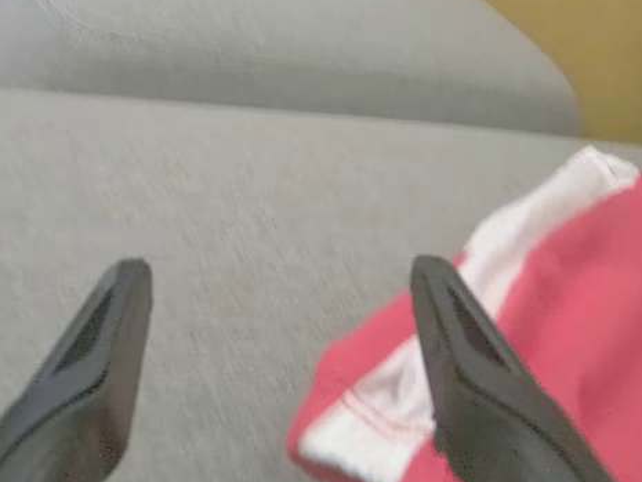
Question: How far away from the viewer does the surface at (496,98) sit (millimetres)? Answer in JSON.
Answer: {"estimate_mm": 627}

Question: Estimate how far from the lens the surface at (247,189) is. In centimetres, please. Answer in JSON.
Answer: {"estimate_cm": 26.8}

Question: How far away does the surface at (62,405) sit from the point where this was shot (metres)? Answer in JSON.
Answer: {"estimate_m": 0.074}

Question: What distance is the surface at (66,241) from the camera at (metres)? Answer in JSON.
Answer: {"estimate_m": 0.210}

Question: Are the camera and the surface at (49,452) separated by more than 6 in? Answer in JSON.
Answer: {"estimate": false}

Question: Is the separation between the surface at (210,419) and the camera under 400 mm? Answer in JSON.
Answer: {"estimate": true}

